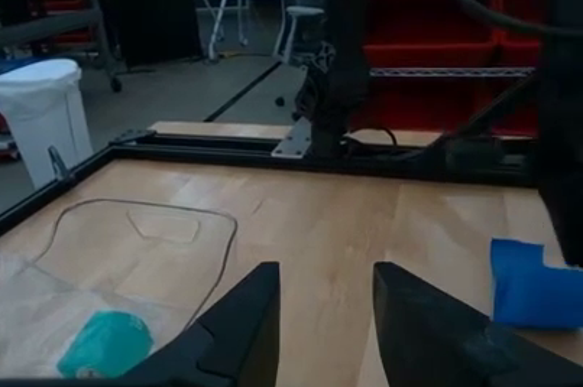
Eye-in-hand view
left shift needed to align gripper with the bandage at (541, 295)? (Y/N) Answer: N.
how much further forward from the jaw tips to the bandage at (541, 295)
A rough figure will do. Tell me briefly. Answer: Approximately 233mm.
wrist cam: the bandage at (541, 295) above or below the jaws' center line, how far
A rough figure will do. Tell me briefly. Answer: Approximately 142mm down.
